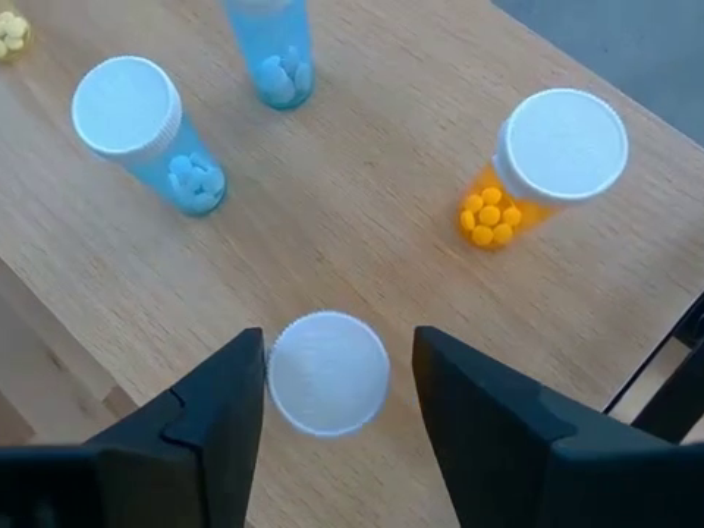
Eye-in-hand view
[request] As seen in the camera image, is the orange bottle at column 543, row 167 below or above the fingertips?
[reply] Above
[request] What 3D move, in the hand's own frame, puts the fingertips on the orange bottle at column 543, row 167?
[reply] 4 centimetres right, 4 centimetres up, 1 centimetre forward
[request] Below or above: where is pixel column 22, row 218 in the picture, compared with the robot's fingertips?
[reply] Above
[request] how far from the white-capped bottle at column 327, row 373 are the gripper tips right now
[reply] Approximately 1 centimetre
